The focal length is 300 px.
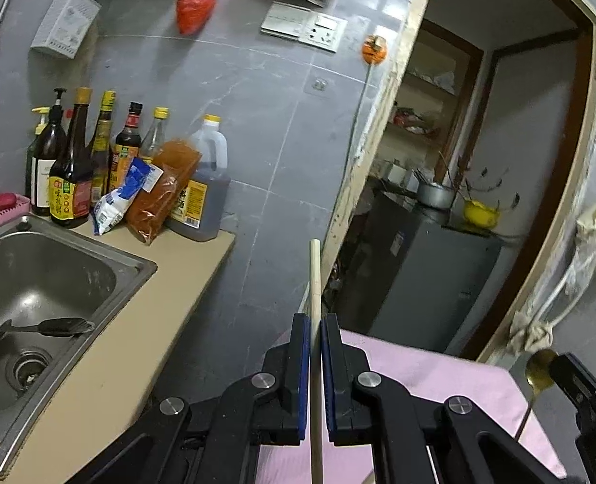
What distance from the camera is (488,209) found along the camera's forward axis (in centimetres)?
114.1

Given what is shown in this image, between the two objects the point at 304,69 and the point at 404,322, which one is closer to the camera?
the point at 304,69

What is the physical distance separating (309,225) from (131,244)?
38.5 centimetres

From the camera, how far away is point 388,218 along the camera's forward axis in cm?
128.2

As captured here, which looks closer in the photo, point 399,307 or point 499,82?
point 399,307

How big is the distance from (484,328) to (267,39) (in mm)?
1136

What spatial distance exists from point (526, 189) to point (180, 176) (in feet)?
4.451

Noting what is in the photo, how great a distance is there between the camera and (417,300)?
115.5cm

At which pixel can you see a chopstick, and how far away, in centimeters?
[315, 286], 13.8 centimeters

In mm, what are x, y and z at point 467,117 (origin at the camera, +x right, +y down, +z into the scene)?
(1113, -838, 1609)

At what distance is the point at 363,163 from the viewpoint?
62.8cm

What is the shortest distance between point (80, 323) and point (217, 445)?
329 mm

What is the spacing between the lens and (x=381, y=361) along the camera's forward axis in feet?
1.319

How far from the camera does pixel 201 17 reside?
45.5cm

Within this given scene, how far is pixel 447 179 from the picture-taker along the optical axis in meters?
1.759

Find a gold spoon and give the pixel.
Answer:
(537, 375)

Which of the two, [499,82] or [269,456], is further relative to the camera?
[499,82]

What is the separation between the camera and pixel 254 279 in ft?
2.358

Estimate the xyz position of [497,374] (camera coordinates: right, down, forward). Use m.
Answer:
(0.387, 0.261, 0.439)
